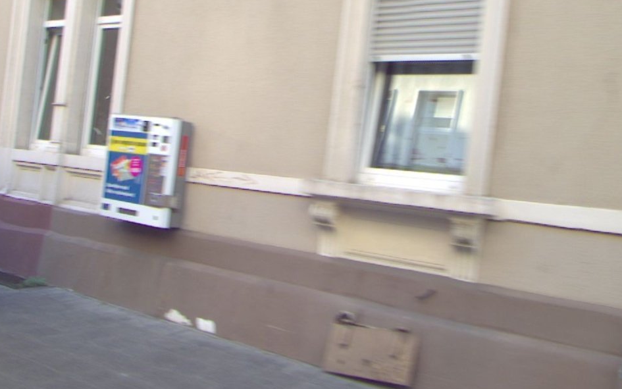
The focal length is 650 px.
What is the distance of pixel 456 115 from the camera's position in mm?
5351

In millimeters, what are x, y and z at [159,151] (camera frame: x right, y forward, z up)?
(-1464, 6254, 400)

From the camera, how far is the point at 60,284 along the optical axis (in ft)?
23.4

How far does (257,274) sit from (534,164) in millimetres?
2541

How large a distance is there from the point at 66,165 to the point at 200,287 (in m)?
2.69

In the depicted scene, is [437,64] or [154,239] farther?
[154,239]

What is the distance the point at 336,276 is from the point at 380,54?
183cm

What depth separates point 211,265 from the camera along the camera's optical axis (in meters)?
6.09

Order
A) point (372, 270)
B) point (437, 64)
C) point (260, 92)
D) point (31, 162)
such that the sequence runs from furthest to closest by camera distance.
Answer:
point (31, 162) > point (260, 92) > point (437, 64) > point (372, 270)

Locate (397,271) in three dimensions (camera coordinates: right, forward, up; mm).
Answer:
(668, 5081, -582)

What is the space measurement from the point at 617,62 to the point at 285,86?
2.71 metres

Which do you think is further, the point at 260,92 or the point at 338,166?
the point at 260,92

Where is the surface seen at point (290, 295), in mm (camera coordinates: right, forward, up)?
(-179, 5493, -831)

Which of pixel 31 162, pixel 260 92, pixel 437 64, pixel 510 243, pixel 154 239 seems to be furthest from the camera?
pixel 31 162

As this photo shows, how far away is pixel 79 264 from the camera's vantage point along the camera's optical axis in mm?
7008

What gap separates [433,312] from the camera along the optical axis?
4.87 metres

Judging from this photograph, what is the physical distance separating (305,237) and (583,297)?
7.45ft

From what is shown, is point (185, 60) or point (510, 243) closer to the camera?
point (510, 243)

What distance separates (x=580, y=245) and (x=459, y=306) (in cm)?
93

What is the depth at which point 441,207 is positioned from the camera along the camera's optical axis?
4745 mm

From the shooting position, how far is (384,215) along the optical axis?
17.3 feet

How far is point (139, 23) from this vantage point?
22.8ft

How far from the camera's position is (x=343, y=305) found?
17.0 feet
